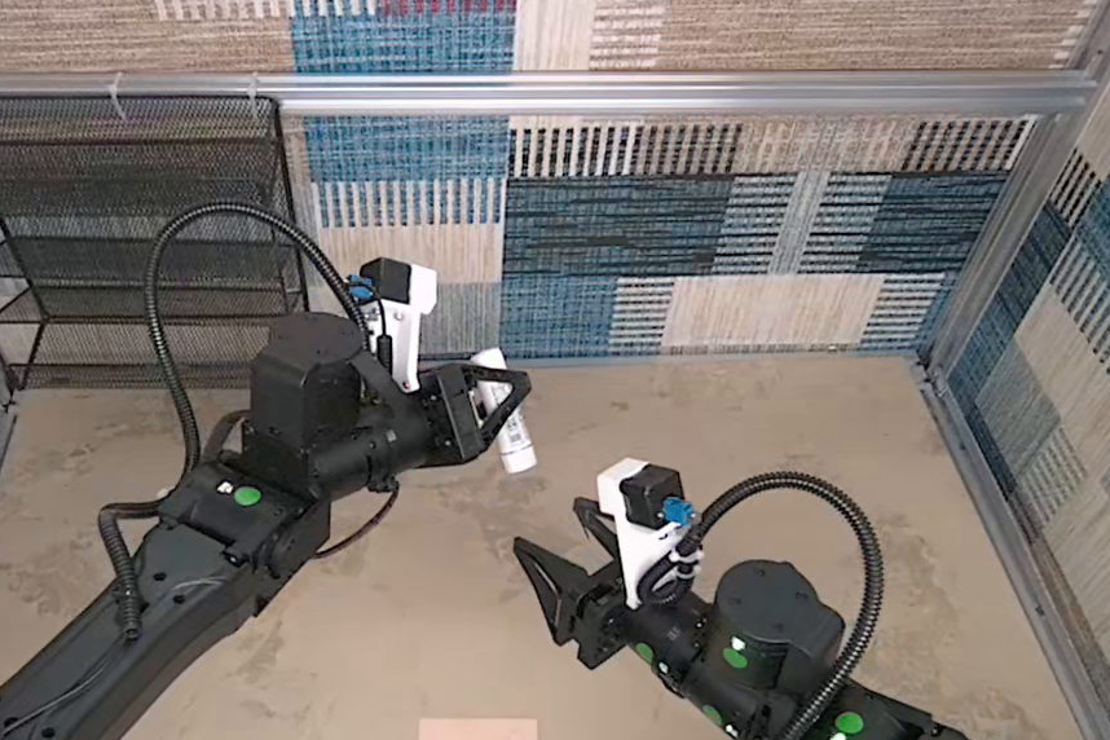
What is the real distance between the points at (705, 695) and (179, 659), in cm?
32.2
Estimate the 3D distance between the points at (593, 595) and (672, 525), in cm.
8.2
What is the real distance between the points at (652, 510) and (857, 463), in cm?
63.3
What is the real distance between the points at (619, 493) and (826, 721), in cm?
18.2
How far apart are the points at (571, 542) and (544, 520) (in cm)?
4.0
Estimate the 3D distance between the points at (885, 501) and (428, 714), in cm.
56.7
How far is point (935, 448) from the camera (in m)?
1.139
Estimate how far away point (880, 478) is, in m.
1.118
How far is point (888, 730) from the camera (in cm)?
57.2
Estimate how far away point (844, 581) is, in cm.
102.9
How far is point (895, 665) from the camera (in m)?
0.962
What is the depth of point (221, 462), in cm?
61.0
